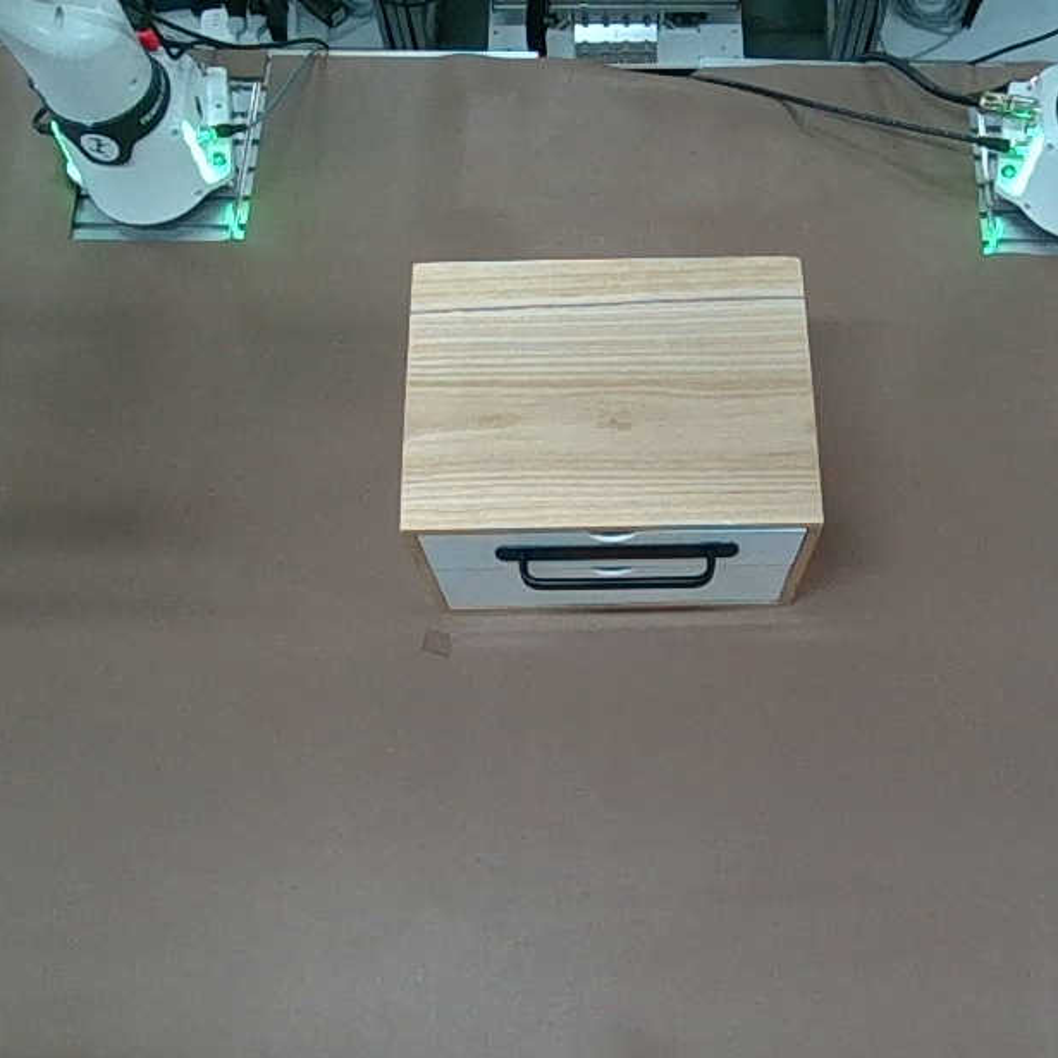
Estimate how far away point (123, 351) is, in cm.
122.1
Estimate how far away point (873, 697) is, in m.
1.094
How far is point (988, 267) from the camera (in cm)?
124.6
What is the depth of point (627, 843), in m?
1.048
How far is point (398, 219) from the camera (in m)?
1.275
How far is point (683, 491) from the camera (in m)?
0.928
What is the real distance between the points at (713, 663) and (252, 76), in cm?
90.3
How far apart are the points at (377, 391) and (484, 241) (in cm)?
21.7
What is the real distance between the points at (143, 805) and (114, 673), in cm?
13.8
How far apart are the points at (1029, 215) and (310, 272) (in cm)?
81.2
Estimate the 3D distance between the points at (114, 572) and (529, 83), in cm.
73.5
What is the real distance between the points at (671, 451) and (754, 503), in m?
0.082
